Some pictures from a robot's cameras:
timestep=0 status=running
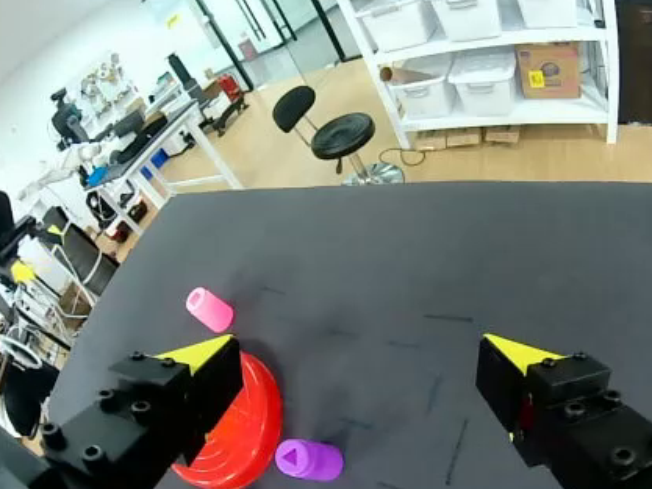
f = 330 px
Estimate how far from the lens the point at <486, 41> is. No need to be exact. 993 millimetres from the camera.
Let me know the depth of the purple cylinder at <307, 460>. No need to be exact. The depth is 209 millimetres.
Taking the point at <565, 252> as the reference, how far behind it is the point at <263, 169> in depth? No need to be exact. About 2114 millimetres further away.
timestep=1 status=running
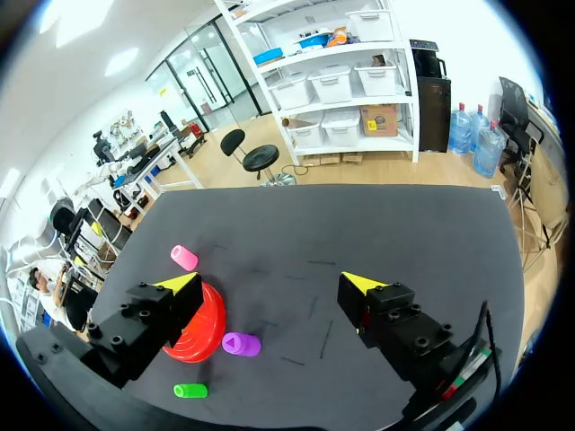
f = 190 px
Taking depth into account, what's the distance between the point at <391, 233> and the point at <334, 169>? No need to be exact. Looks like 1381 millimetres.
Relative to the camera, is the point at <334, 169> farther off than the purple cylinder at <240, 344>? Yes.
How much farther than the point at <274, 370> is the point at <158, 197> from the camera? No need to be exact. It's 558 millimetres farther away.
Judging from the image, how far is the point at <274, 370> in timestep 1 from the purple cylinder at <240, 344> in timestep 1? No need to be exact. Straight line: 67 millimetres.
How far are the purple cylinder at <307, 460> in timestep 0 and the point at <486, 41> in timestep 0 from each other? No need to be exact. Around 1382 millimetres.
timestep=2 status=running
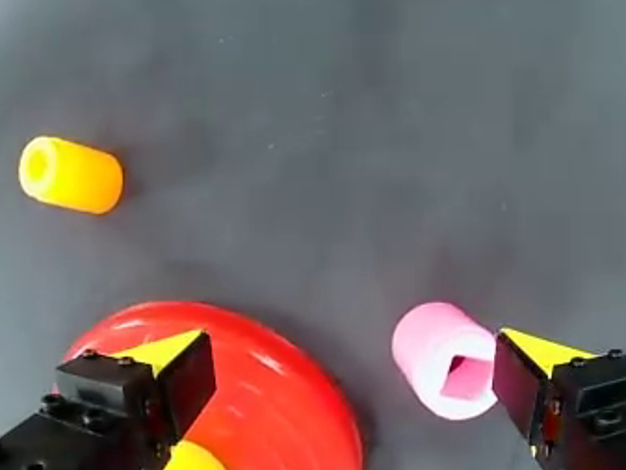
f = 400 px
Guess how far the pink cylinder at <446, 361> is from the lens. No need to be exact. Maybe 124 millimetres.
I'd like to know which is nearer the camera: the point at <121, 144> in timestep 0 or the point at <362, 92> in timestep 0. The point at <121, 144> in timestep 0, I think.
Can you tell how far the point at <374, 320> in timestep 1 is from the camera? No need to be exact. The camera is 62 millimetres from the point at <374, 320> in timestep 1.
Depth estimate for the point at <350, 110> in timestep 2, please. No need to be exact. I'd estimate 180 millimetres.
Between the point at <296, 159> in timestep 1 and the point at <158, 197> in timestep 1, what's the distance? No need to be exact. The distance is about 1248 millimetres.
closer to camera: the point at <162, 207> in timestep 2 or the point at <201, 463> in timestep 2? The point at <201, 463> in timestep 2 sits closer.
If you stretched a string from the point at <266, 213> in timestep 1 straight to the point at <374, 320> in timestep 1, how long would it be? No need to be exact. Looks like 362 millimetres.
